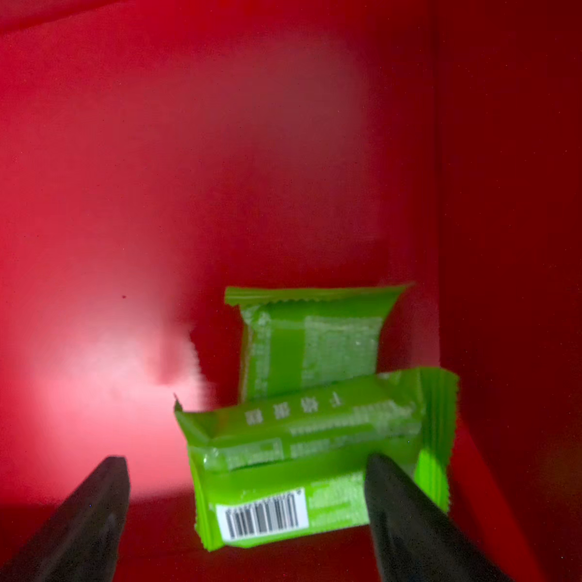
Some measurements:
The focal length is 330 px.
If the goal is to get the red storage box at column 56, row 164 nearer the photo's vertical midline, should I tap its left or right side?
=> Left
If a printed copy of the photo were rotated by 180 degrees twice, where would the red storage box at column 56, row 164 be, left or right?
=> Left
